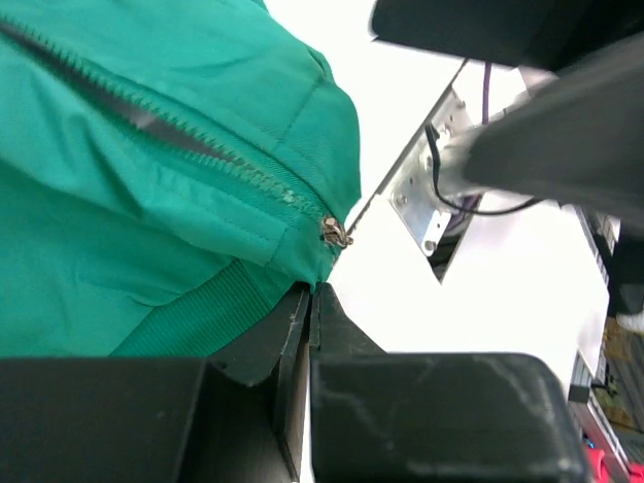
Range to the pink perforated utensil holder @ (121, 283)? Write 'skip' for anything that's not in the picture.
skip

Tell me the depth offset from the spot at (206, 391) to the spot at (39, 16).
153 millimetres

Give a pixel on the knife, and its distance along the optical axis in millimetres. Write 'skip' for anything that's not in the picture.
skip

